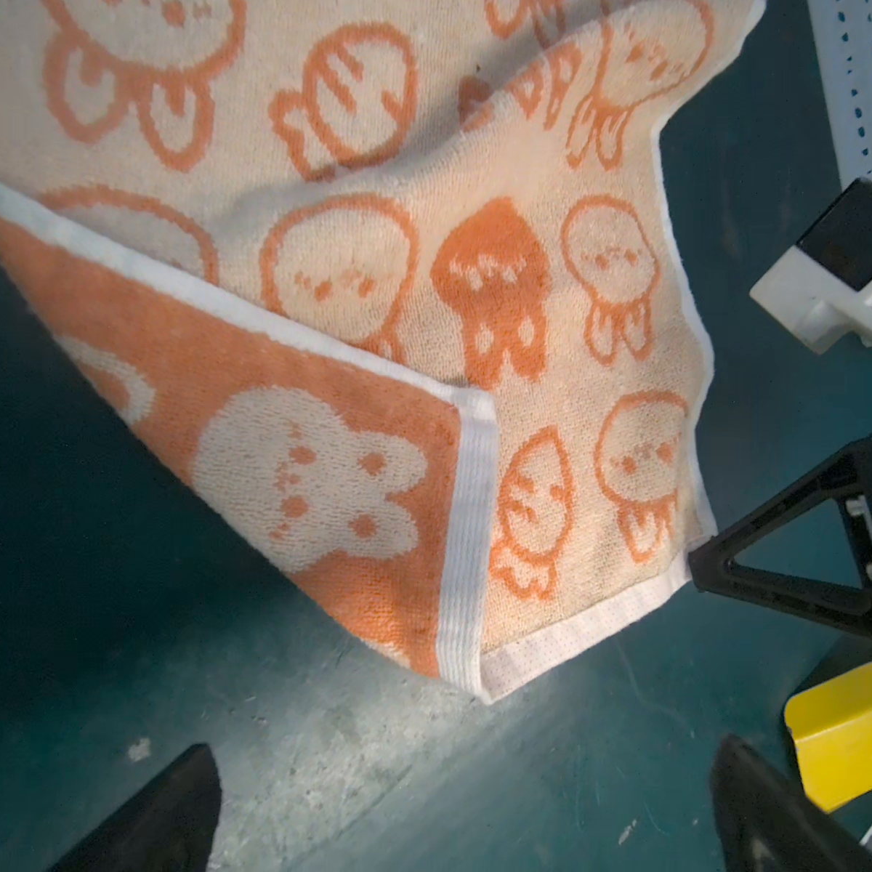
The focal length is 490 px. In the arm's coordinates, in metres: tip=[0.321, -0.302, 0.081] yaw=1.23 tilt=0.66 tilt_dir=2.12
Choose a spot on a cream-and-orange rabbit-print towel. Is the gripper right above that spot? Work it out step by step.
Cream-and-orange rabbit-print towel: at (379, 302)
Going straight down, the gripper lands at: (369, 633)
Gap right in the image ≈ 0.003 m
Gap up in the image ≈ 0.097 m
Image right, in the arm's axes = (cos(yaw), sin(yaw)) = (cos(1.23), sin(1.23)) = (0.334, 0.942)
Image up, in the arm's axes = (-sin(yaw), cos(yaw)) = (-0.942, 0.334)
Move = gap right × image right + gap up × image up = 0.003 × (0.334, 0.942) + 0.097 × (-0.942, 0.334) = (-0.090, 0.035) m
Target = tip + move = (0.321, -0.302) + (-0.090, 0.035) = (0.231, -0.267) m
Length of the move = √((-0.090)² + 0.035²) = 0.097 m
Lined up (within 0.02 m)? 0.097 ≥ 0.02, so no
